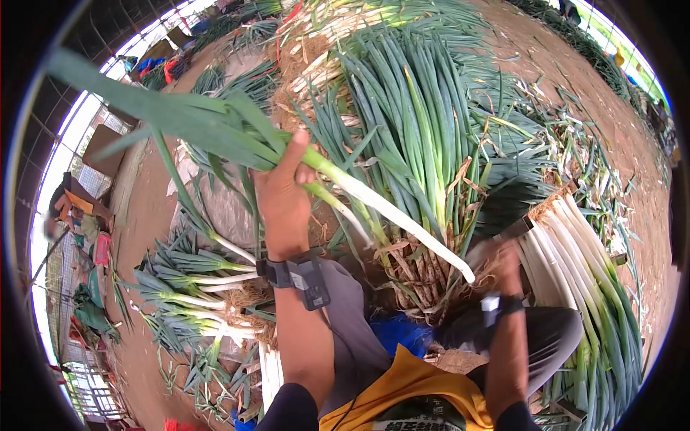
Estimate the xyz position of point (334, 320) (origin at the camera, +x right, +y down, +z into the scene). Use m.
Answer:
(-0.022, 0.160, 0.315)

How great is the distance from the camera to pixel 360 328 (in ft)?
1.089

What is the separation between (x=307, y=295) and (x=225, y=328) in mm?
757

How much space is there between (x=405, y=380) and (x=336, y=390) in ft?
0.449

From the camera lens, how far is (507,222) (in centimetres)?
67.2

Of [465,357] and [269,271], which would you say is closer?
[269,271]

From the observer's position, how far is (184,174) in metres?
1.248

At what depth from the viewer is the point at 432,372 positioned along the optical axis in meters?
0.366

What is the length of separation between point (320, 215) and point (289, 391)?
73.1 cm

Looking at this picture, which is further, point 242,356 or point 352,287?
point 242,356

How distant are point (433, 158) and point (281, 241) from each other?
49.8cm

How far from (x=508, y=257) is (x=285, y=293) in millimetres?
437

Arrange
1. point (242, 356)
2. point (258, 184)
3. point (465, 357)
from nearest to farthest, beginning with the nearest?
point (258, 184) → point (465, 357) → point (242, 356)

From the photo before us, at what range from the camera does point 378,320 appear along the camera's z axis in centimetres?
70.1

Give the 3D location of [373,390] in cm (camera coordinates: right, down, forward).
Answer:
(4.6, 31.9, 31.2)

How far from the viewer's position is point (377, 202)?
291 mm

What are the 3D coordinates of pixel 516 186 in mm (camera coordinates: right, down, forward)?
(592, -105, 611)

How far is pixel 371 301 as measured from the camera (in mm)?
748

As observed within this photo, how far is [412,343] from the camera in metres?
0.642

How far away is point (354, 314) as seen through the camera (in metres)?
0.339

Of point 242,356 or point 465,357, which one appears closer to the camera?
point 465,357

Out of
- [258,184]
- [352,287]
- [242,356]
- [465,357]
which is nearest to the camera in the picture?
[258,184]

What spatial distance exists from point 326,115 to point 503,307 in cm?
77.2
